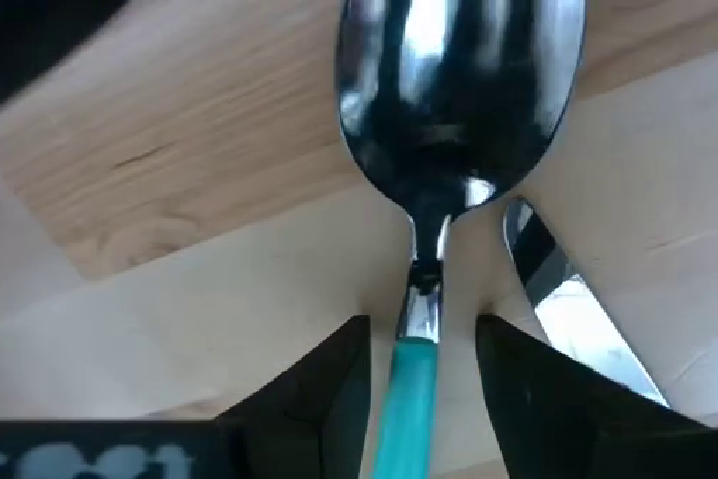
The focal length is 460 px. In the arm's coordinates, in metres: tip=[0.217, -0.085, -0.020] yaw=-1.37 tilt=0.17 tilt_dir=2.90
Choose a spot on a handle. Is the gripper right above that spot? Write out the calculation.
Handle: at (410, 386)
Spot straight below the gripper: (430, 336)
Gap right in the picture ~ -0.004 m
Gap up in the picture ~ -0.005 m
Picture right, in the arm's axes = (cos(yaw), sin(yaw)) = (cos(-1.37), sin(-1.37)) = (0.199, -0.980)
Picture up, in the arm's axes = (-sin(yaw), cos(yaw)) = (0.980, 0.199)
Move = gap right * picture right + gap up * picture up = -0.004 * (0.199, -0.980) + (-0.005) * (0.980, 0.199) = (-0.006, 0.003) m
New position = tip + move = (0.217, -0.085) + (-0.006, 0.003) = (0.211, -0.082) m
Distance to move = sqrt((-0.006)**2 + 0.003**2) = 0.007 m
Lined up (within 0.02 m)? 0.007 < 0.02, so yes
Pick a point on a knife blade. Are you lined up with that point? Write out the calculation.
Knife blade: at (552, 304)
Spot straight below the gripper: (430, 336)
Gap right in the picture ~ 0.028 m
Gap up in the picture ~ 0.011 m
Picture right, in the arm's axes = (cos(yaw), sin(yaw)) = (cos(-1.37), sin(-1.37)) = (0.199, -0.980)
Picture up, in the arm's axes = (-sin(yaw), cos(yaw)) = (0.980, 0.199)
Move = gap right * picture right + gap up * picture up = 0.028 * (0.199, -0.980) + 0.011 * (0.980, 0.199) = (0.016, -0.025) m
New position = tip + move = (0.217, -0.085) + (0.016, -0.025) = (0.233, -0.110) m
Distance to move = sqrt(0.016**2 + (-0.025)**2) = 0.030 m
Lined up (within 0.02 m)? 0.030 >= 0.02, so no
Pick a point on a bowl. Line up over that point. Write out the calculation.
Bowl: at (455, 84)
Spot straight below the gripper: (430, 336)
Gap right in the picture ~ 0.002 m
Gap up in the picture ~ 0.058 m
Picture right, in the arm's axes = (cos(yaw), sin(yaw)) = (cos(-1.37), sin(-1.37)) = (0.199, -0.980)
Picture up, in the arm's axes = (-sin(yaw), cos(yaw)) = (0.980, 0.199)
Move = gap right * picture right + gap up * picture up = 0.002 * (0.199, -0.980) + 0.058 * (0.980, 0.199) = (0.057, 0.010) m
New position = tip + move = (0.217, -0.085) + (0.057, 0.010) = (0.274, -0.075) m
Distance to move = sqrt(0.057**2 + 0.010**2) = 0.058 m
Lined up already (within 0.02 m)? 0.058 >= 0.02, so no
